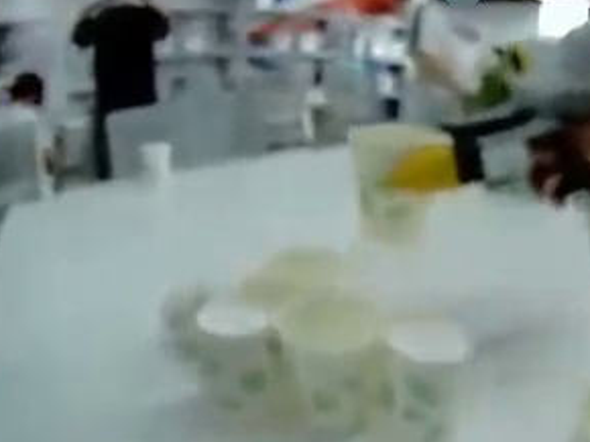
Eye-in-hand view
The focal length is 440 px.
> After a left-right flip of the picture, where would the small cup at column 426, row 349 sit relative to the paper cup at column 332, row 328: right or left? Answer in JSON.
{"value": "left"}
> If the picture were reflected across its vertical centre line, is the small cup at column 426, row 349 then to the right or left of the paper cup at column 332, row 328? Answer in JSON.
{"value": "left"}
